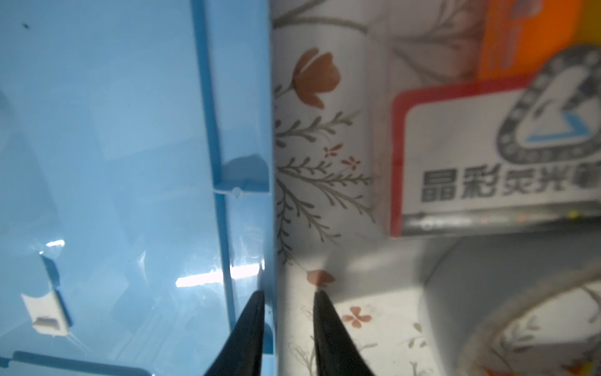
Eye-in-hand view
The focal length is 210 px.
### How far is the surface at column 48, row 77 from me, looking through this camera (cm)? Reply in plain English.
The surface at column 48, row 77 has a depth from the camera of 7.2 centimeters.

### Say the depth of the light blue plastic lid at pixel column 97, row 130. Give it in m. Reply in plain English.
The depth of the light blue plastic lid at pixel column 97, row 130 is 0.077 meters.

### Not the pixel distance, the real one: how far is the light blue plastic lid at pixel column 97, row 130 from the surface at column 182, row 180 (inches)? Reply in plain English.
The 3D distance between the light blue plastic lid at pixel column 97, row 130 and the surface at column 182, row 180 comes to 1.3 inches.

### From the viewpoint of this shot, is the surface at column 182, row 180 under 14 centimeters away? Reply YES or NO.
YES

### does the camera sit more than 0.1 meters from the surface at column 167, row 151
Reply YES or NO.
NO

